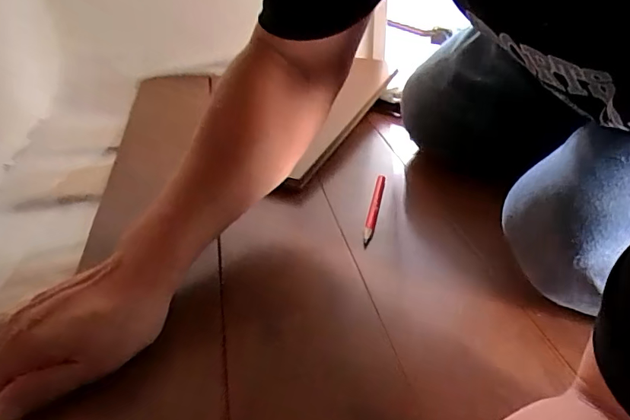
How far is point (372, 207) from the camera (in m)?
0.52
